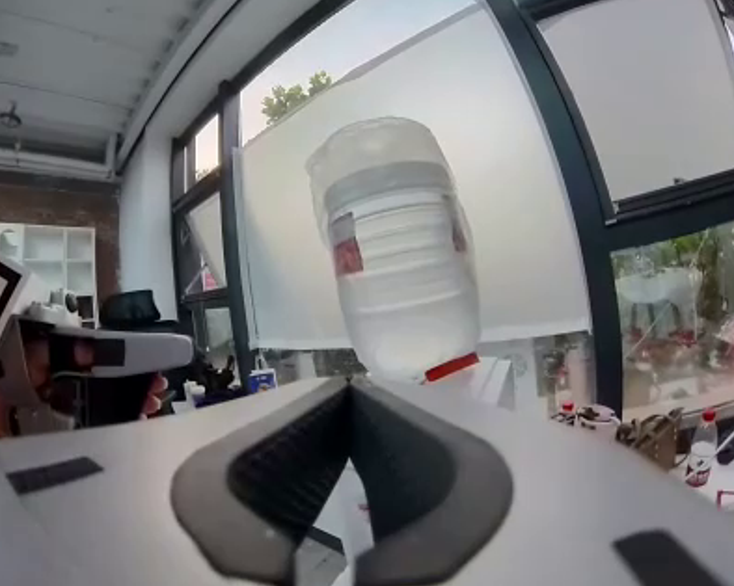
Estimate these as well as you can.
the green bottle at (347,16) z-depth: no green bottle visible
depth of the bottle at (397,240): 0.42 metres
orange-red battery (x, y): not in frame
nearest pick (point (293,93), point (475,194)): point (475,194)
